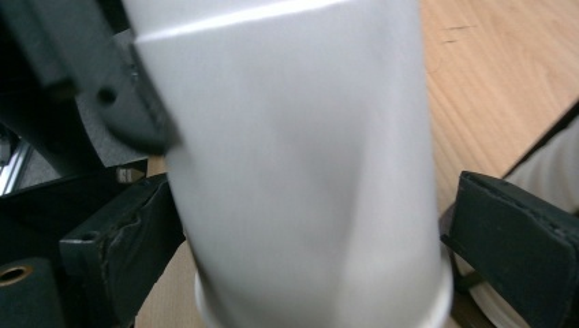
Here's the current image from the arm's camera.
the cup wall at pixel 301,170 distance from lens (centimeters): 6
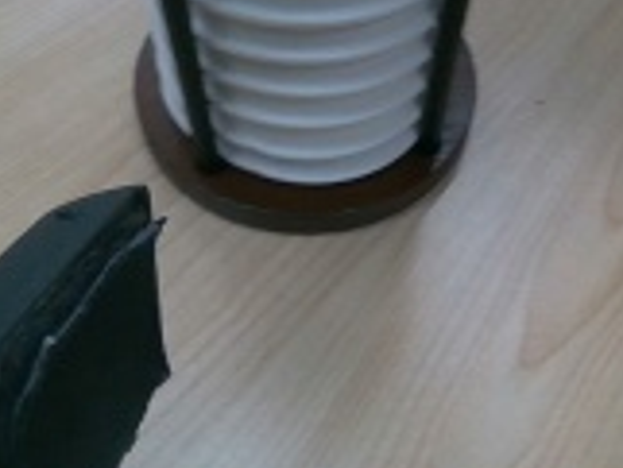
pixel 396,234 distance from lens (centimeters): 25
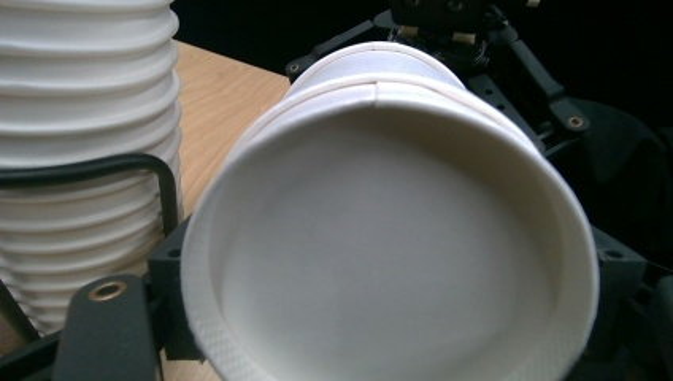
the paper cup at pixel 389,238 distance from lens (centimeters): 7
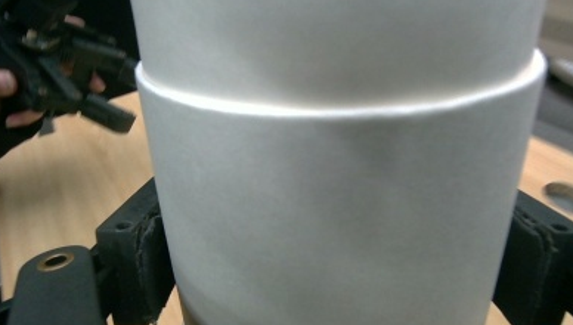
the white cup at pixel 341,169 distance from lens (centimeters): 4
